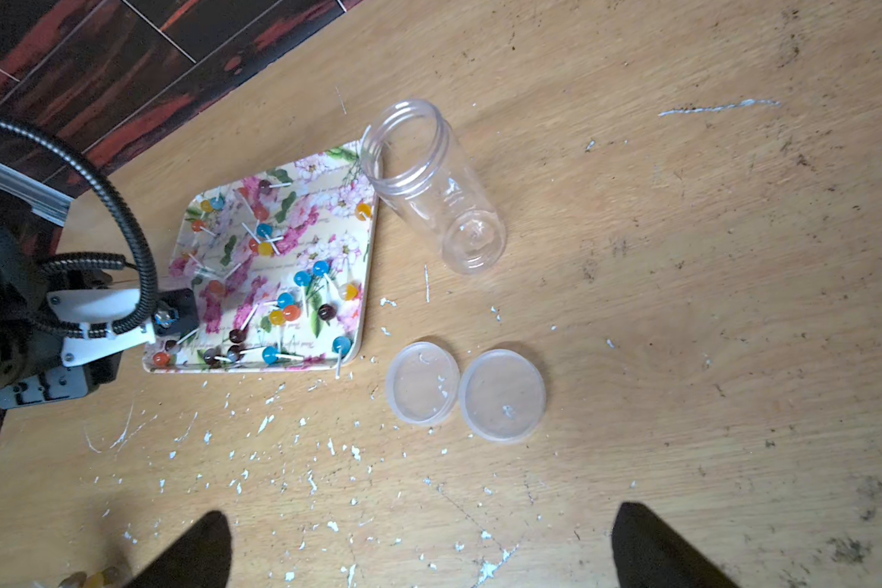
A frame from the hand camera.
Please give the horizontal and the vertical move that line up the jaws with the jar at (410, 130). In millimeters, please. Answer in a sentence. Getting the TCP in line with the jar at (410, 130) takes 5mm to the left and 68mm up.
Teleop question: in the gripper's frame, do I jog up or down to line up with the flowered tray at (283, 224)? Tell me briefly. You'd move down.
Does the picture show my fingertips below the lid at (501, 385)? Yes.
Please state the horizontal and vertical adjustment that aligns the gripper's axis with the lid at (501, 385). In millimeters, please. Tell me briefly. It's 55mm to the right and 77mm down.
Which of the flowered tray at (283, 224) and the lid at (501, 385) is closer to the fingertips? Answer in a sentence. Out of the lid at (501, 385) and the flowered tray, the TCP is closer to the lid.
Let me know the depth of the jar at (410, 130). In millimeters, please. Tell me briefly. The camera is separated from the jar at (410, 130) by 224mm.
